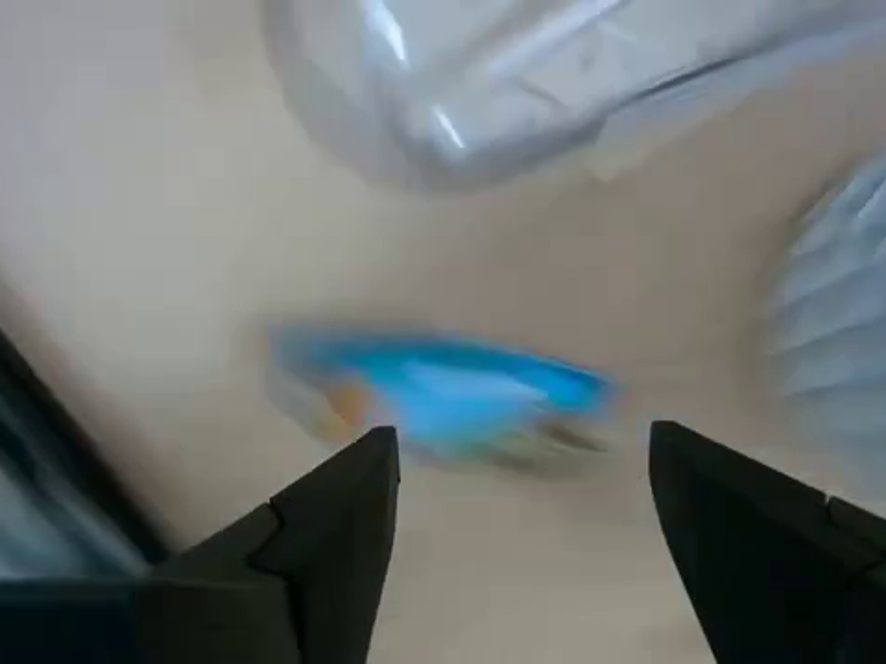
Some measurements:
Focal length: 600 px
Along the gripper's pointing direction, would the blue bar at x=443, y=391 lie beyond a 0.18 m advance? No
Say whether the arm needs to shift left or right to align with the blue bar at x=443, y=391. Left, that's it.
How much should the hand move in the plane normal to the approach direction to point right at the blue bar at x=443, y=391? It's 0.018 m to the left and 0.041 m down.
